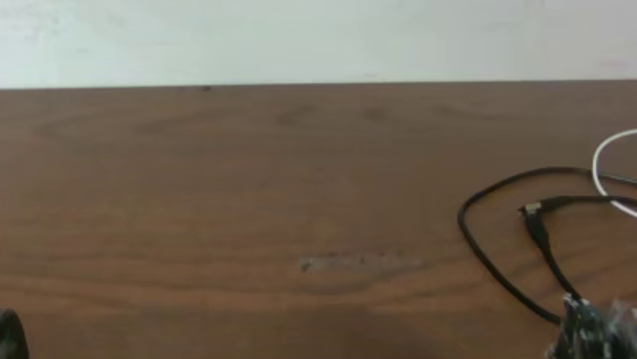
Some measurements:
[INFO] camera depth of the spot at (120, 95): 58.4 centimeters
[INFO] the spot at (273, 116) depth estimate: 54.5 centimeters
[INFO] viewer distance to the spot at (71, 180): 43.8 centimeters
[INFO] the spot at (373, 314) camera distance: 32.3 centimeters
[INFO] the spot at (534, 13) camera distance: 59.0 centimeters
